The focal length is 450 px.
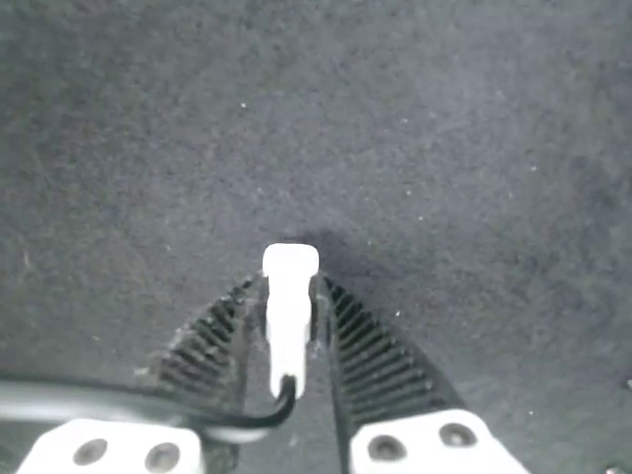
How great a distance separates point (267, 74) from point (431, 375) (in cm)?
7.3

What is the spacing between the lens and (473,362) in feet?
0.46

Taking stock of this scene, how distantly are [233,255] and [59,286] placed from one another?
5.4 centimetres

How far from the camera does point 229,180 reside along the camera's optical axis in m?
0.11

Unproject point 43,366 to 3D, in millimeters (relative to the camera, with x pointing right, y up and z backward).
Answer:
(-88, -45, -148)

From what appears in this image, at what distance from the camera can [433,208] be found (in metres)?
0.11

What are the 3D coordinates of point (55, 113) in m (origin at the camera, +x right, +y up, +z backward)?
(-0.060, 0.028, -0.107)

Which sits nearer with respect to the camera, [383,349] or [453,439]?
[453,439]

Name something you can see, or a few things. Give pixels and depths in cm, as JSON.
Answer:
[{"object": "small white plug", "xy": [290, 327], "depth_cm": 12.0}]

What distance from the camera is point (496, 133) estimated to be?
0.341 ft

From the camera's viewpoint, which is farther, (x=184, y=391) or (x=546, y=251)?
(x=546, y=251)

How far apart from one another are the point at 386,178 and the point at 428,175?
0.01m

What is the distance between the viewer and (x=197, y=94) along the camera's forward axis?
103 mm

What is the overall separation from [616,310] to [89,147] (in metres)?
0.15

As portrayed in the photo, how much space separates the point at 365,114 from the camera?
4.06 inches

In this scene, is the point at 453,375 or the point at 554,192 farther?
the point at 453,375

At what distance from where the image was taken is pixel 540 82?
98 mm

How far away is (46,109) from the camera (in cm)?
10.6
